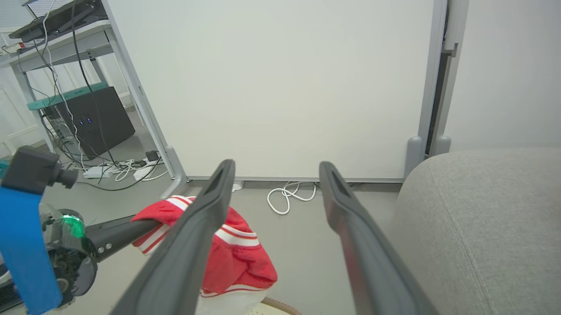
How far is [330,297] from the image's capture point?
528 mm

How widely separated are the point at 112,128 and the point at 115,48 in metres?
1.42

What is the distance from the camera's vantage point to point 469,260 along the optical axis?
22.6 cm

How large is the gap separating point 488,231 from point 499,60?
522mm

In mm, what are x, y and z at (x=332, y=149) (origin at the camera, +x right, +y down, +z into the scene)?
(187, -23, 754)

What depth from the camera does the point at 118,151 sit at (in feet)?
5.76

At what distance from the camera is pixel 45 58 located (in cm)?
98.6

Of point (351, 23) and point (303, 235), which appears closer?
point (351, 23)

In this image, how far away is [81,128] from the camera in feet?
5.18

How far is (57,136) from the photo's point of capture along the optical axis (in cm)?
156.5

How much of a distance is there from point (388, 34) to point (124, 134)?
7.488 feet

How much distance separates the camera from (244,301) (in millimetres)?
267

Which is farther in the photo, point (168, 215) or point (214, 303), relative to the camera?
point (214, 303)

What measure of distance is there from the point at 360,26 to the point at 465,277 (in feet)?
1.88

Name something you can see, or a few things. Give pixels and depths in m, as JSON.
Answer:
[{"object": "grey seat", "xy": [482, 228], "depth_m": 0.243}, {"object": "dark computer case", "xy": [97, 117], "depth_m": 1.713}]

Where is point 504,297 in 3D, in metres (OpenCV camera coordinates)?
(0.209, 0.132, 0.181)

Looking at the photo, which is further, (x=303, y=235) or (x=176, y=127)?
(x=176, y=127)

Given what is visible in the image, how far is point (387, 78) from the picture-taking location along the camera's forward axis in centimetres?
59.6
